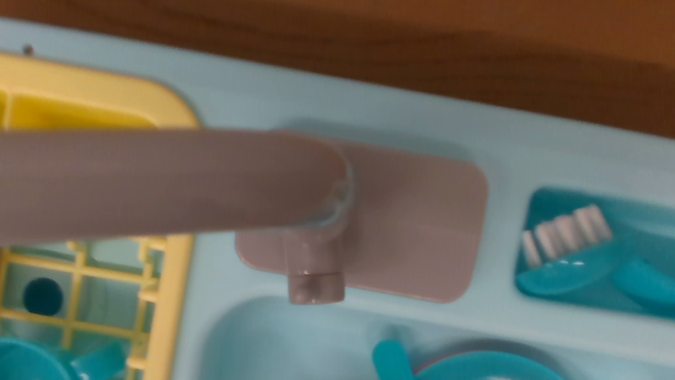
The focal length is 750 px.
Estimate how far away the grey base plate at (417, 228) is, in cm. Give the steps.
Physical span ≈ 4.9 cm
Edge pixels: (387, 293), (410, 153)
Apparent span = √((410 − 387)² + (293 − 153)²) = 142 px
Distance = focal length × physical span ÷ apparent span = 750 × 4.9 ÷ 142 = 25.9 cm
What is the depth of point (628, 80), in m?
0.374
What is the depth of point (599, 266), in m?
0.264
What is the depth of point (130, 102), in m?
0.272
